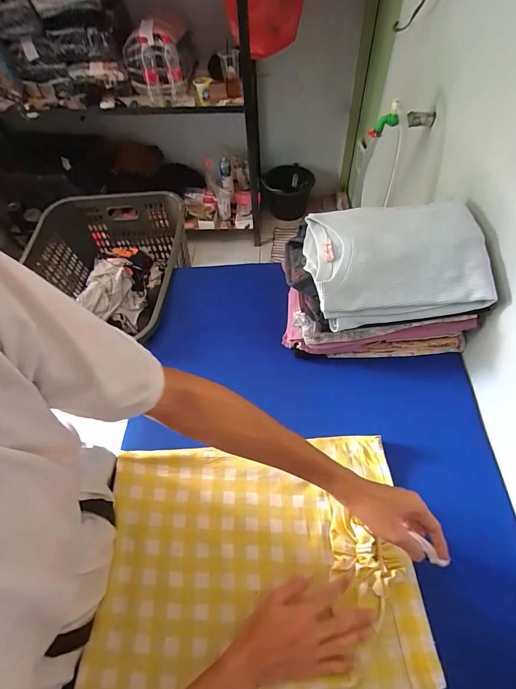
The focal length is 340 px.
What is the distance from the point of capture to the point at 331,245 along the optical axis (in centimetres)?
60.8

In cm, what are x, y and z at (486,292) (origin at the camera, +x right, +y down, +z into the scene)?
(37.3, -8.5, 54.0)

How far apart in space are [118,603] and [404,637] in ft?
1.301

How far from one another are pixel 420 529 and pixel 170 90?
1.790 metres

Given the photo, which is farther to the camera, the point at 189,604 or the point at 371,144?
the point at 371,144

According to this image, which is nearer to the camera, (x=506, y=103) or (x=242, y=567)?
(x=242, y=567)

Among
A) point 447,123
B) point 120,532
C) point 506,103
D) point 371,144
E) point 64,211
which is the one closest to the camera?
point 120,532

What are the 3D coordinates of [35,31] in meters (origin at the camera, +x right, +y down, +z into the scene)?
(-0.891, -1.257, 1.409)

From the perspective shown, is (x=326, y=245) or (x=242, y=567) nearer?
(x=242, y=567)

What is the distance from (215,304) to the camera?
2.734ft

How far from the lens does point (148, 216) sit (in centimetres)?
107.9

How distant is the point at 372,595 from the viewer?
452mm

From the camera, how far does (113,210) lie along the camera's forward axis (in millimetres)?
1070

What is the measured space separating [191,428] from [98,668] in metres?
0.352

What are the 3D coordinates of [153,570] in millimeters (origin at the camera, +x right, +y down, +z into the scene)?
(-153, 334, 497)

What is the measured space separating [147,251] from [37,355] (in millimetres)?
990

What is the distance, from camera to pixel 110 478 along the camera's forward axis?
0.581 m

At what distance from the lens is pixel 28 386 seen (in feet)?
0.814

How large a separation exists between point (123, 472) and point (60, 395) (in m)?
0.351

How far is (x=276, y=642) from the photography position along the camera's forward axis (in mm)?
401

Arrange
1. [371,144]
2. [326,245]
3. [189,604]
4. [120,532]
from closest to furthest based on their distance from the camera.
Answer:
[189,604] → [120,532] → [326,245] → [371,144]

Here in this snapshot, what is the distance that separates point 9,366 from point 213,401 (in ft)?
0.654

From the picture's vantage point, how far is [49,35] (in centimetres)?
138.9
